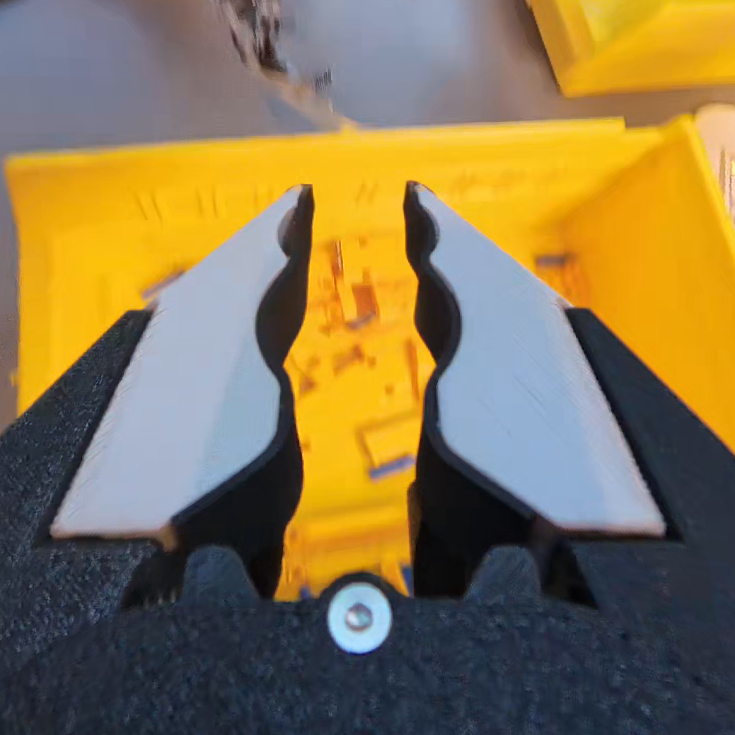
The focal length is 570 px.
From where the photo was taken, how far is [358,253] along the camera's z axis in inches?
11.48

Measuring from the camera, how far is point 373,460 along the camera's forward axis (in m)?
0.294

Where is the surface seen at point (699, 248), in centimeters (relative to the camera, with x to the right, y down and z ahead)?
(14.9, -5.6, 24.9)

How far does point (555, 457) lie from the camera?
0.075m

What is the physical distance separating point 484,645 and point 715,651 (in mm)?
22

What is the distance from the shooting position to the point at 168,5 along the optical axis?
0.303 meters

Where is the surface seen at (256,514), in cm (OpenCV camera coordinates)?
(-1.3, 1.6, 7.5)

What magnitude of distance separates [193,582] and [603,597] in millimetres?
41

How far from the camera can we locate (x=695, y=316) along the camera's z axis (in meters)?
0.261

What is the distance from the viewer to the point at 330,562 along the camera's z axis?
288 millimetres

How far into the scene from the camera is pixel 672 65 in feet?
1.052

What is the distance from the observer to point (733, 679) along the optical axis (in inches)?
2.28

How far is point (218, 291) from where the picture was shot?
0.317ft

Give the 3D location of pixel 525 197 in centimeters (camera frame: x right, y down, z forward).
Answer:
(8.2, -9.0, 27.9)
